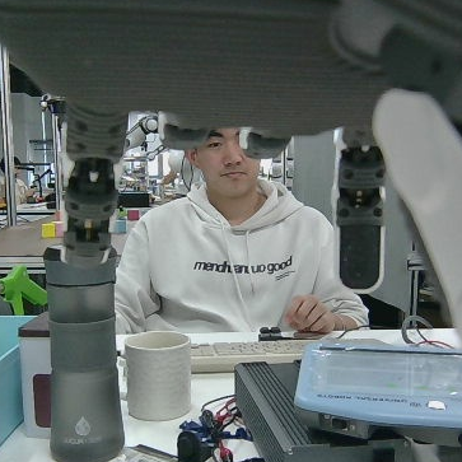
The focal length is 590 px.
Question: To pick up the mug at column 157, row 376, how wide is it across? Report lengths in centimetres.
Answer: 8.1 cm

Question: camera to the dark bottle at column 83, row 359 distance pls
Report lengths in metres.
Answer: 0.606 m

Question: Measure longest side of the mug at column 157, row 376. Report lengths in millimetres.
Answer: 119 mm

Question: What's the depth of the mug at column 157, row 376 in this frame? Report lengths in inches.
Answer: 28.3 in

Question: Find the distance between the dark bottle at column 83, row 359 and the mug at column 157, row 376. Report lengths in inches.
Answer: 5.3 in

